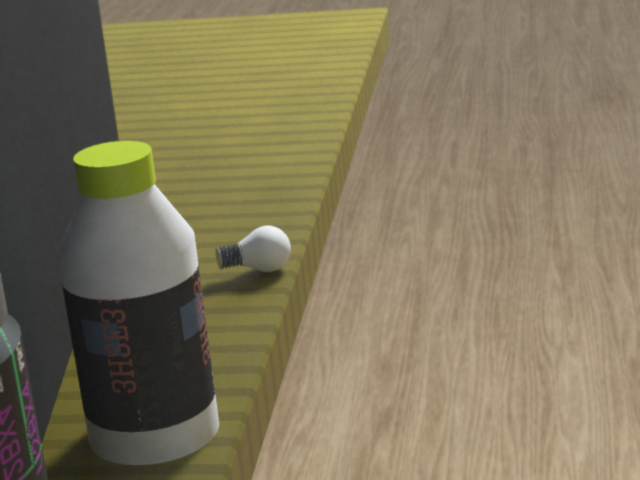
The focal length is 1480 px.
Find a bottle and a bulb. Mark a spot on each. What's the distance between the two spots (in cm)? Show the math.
Bottle: at (135, 312), depth ≈ 56.6 cm
Bulb: at (257, 251), depth ≈ 74.9 cm
Difference across the image ≈ 4.5 cm
Depth difference = 74.9 − 56.6 = 18.3 cm
Distance = √(difference across the image² + depth difference²) = √(4.5² + 18.3²) = 18.8 cm
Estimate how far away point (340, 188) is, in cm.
93.8
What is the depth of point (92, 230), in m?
0.564
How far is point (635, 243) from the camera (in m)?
2.721
